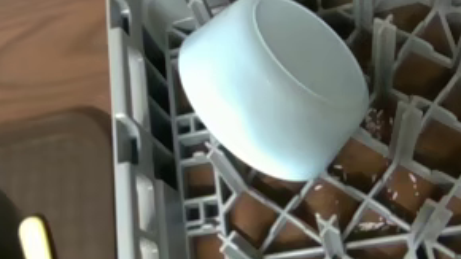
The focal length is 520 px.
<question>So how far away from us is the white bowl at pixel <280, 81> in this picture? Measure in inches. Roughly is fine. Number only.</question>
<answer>11</answer>
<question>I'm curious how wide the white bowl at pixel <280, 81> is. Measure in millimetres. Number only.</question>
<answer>103</answer>
